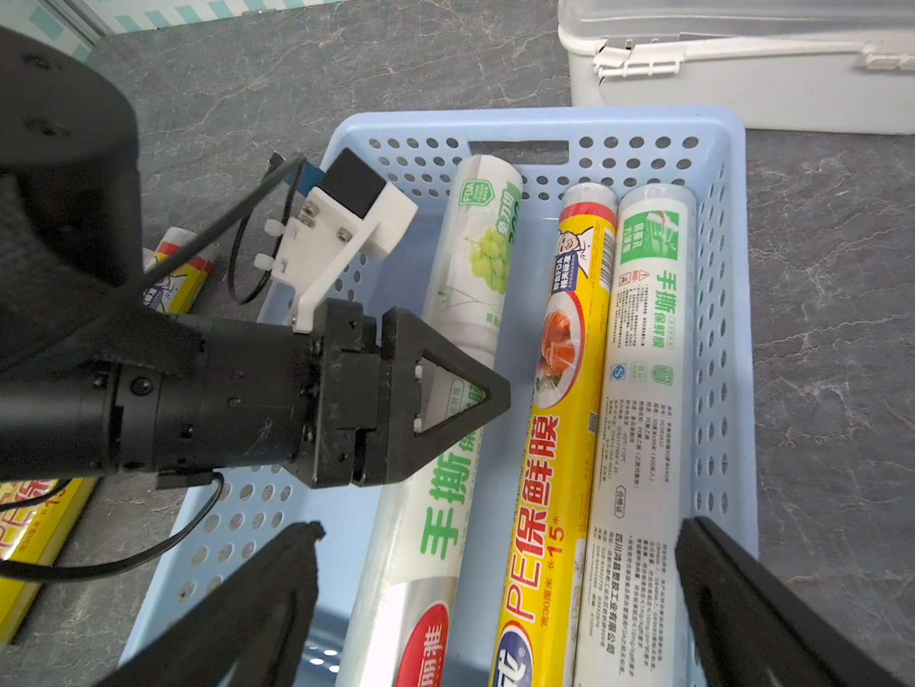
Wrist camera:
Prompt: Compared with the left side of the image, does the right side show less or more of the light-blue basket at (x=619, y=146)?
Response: more

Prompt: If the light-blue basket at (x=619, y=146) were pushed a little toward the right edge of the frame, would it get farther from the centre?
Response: yes

